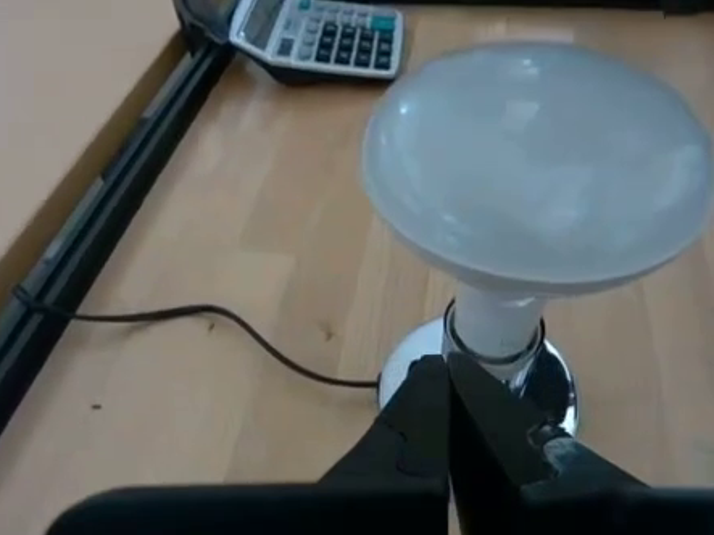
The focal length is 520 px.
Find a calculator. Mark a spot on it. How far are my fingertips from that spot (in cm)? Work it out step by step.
Where the fingertips would meet: pixel (446, 379), depth: about 11.0 cm
Calculator: pixel (318, 41), depth: about 45.2 cm
Ahead = object depth - fingertip depth = 45.2 - 11.0 = 34.2 cm
Right of the fingertips: about -8.0 cm
Down from the fingertips: about -23.4 cm
Distance = sqrt(ahead^2 + right^2 + down^2) = sqrt(34.2^2 + (-8.0)^2 + (-23.4)^2) = 42.2 cm
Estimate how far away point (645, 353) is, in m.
0.285
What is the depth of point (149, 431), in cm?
26.7
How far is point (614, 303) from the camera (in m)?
0.305
